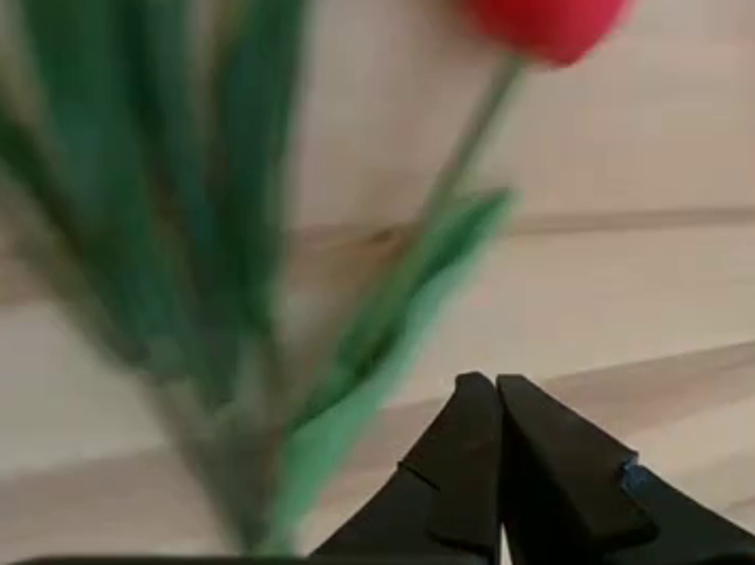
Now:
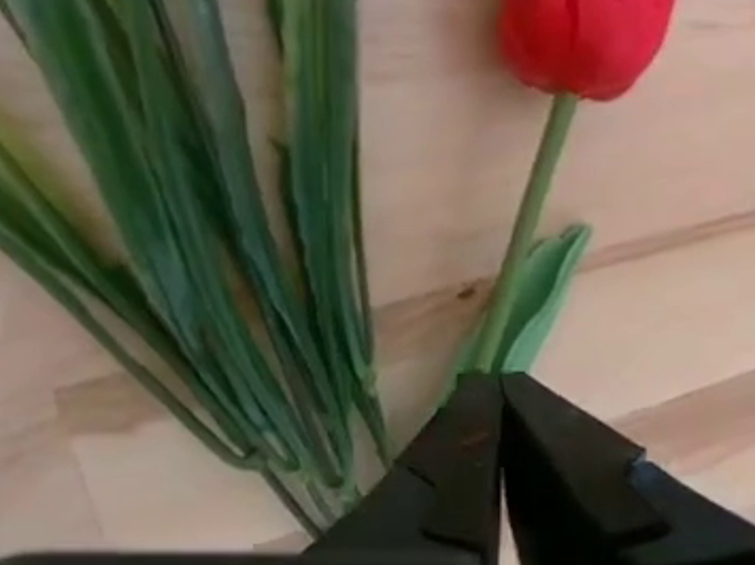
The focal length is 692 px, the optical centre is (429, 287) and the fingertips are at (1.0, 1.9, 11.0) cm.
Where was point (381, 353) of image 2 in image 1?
[287, 278]
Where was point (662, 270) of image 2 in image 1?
[571, 251]
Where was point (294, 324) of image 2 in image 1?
[204, 228]
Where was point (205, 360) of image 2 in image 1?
[103, 246]
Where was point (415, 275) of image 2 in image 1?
[333, 207]
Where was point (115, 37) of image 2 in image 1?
out of view
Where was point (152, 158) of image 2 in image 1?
[82, 14]
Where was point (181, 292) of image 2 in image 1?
[91, 165]
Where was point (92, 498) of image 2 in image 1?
out of view
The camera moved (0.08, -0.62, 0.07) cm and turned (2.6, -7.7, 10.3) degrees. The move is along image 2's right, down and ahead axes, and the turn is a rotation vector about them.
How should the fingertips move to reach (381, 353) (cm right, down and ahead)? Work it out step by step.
In image 1: (287, 278)
Lens distortion: small
Corrected for the turn = (287, 278) rotated by (-2.6, 7.7, -10.3) degrees = (385, 326)
Shift in y = 326 − 353 = -27 px
Pixels from centre = 326 − 287 = 39 px
Depth = (focal length × move down − pixels from centre × move ahead) ÷ shift = (692 × (-0.62) − 39 × 0.07) ÷ (-27) = (-429.04 − 2.73) ÷ (-27) = -431.77 ÷ (-27) = 16.0 cm
Right of the camera = (x − centre x) × depth ÷ focal length = (381 − 429) × 16.0 ÷ 692 = -1.1 cm
Down from the camera = (y − centre y) × depth ÷ focal length = (353 − 287) × 16.0 ÷ 692 = 1.5 cm
Offset = (right, down, depth) − fingertips = (-1.1, 1.5, 16.0) − (1.0, 1.9, 11.0) = (-2.1, -0.4, 5.0) cm
Between the fingers? no
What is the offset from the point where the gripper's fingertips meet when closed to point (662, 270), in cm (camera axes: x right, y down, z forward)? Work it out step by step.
In image 1: (571, 251)
Lens distortion: small
Corrected for the turn = (571, 251) rotated by (-2.6, 7.7, -10.3) degrees = (664, 247)
Shift in y = 247 − 270 = -23 px
Pixels from centre = 247 − 287 = -40 px
Depth = (focal length × move down − pixels from centre × move ahead) ÷ shift = (692 × (-0.62) − (-40) × 0.07) ÷ (-23) = (-429.04 − (-2.8)) ÷ (-23) = -426.24 ÷ (-23) = 18.5 cm
Right of the camera = (x − centre x) × depth ÷ focal length = (662 − 429) × 18.5 ÷ 692 = 6.2 cm
Down from the camera = (y − centre y) × depth ÷ focal length = (270 − 287) × 18.5 ÷ 692 = -0.5 cm
Offset = (right, down, depth) − fingertips = (6.2, -0.5, 18.5) − (1.0, 1.9, 11.0) = (5.2, -2.4, 7.5) cm
Between the fingers? no
